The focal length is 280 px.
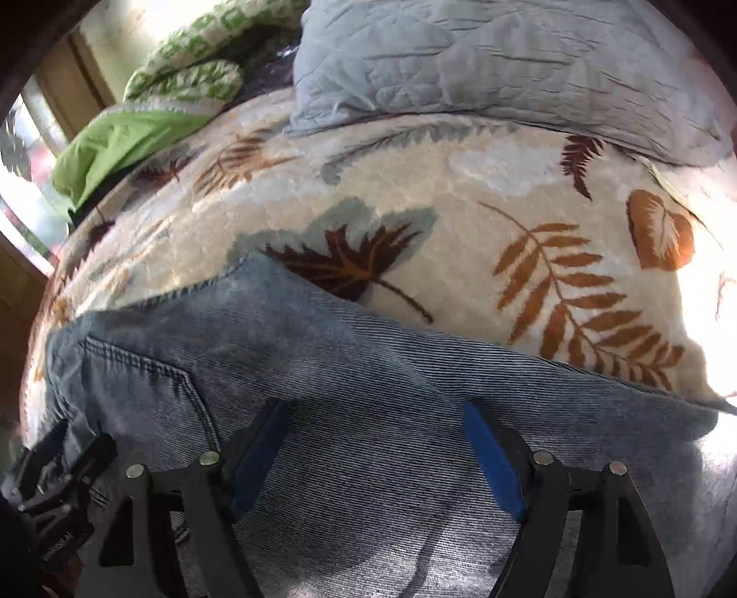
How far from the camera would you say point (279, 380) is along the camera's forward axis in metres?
0.120

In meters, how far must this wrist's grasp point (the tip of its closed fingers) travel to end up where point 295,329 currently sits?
0.051

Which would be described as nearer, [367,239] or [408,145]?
[367,239]

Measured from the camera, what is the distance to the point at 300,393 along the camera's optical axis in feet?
0.385

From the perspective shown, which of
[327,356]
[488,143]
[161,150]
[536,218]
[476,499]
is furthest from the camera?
[161,150]

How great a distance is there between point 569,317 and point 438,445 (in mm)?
108

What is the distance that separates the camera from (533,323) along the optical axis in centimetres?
13.8

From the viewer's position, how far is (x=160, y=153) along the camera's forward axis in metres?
0.296

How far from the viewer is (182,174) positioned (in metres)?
0.290

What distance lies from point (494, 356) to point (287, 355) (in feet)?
0.300

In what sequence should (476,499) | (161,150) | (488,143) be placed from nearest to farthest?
(476,499) → (488,143) → (161,150)

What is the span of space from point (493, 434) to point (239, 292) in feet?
0.458

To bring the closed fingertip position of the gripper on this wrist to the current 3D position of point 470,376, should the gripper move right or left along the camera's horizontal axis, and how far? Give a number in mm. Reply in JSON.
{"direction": "right", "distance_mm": 38}

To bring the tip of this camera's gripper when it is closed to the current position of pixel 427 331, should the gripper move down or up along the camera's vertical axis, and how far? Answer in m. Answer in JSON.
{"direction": "up", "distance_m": 0.033}

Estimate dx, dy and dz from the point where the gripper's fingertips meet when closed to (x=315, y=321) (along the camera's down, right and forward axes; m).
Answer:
(-0.037, -0.028, 0.000)

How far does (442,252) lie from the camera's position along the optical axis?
0.547 ft

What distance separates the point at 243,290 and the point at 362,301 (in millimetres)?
67

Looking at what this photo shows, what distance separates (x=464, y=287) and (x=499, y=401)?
0.071 m

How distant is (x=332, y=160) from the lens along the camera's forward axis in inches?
9.24

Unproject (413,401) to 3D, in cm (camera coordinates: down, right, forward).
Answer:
(3.2, 1.6, 11.3)

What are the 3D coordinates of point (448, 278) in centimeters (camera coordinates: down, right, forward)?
(-2.6, 4.3, 15.8)

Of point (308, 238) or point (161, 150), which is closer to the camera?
point (308, 238)

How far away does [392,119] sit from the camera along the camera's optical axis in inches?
10.27

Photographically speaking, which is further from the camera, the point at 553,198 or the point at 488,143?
the point at 488,143

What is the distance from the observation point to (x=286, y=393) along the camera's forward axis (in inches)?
4.63

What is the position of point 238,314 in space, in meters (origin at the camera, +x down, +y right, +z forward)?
(-0.005, -0.071, 0.136)

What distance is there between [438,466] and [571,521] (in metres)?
0.073
